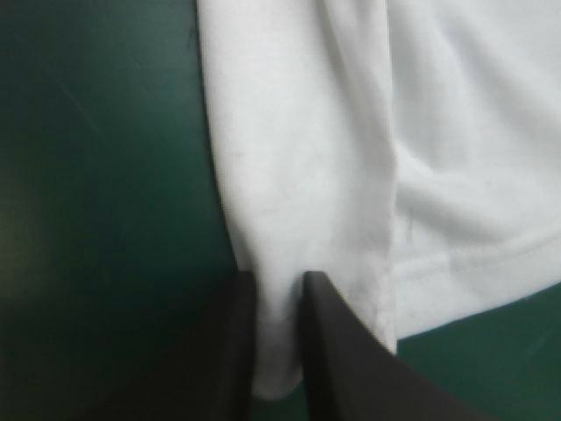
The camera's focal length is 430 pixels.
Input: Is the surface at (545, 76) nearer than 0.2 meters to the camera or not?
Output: Yes
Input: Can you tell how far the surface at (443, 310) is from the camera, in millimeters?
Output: 134 millimeters
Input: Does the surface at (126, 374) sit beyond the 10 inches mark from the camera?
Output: No
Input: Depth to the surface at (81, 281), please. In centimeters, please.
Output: 10.8 centimeters
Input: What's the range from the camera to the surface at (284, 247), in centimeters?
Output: 11.5 centimeters
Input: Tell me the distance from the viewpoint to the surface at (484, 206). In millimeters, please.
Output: 134 millimeters
